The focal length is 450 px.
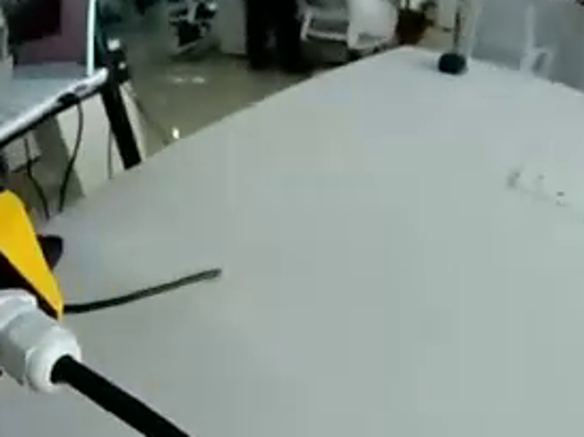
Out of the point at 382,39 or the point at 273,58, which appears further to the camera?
the point at 273,58

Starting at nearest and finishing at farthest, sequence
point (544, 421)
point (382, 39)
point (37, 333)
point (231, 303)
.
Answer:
point (37, 333), point (544, 421), point (231, 303), point (382, 39)

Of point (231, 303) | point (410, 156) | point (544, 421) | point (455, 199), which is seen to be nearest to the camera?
point (544, 421)

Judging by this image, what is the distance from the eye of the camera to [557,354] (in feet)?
0.97

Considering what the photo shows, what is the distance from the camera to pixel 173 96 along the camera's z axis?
10.548ft

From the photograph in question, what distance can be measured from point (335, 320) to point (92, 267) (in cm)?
25.5

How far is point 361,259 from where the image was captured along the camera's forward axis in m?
0.40

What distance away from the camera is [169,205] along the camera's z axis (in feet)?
1.68

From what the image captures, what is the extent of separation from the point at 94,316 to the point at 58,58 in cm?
39.7

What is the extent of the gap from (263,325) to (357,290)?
0.08 m

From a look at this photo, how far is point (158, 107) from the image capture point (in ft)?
10.08

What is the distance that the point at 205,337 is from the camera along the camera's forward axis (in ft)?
1.11

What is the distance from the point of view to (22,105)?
0.49 metres

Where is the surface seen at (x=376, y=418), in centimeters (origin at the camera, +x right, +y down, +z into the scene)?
(5.6, 12.6, 26.7)

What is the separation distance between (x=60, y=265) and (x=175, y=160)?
0.23 m

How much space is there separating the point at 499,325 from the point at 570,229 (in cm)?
19.0

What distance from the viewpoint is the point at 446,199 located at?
48.1cm

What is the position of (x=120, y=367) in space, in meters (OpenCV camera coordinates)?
(-0.134, 0.112, 0.319)

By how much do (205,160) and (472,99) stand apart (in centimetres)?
49.4

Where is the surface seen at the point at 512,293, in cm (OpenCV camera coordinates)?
(19.0, 5.5, 35.4)

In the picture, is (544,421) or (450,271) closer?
(544,421)

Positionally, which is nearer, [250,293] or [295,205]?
[250,293]

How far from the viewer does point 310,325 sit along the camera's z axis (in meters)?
0.34
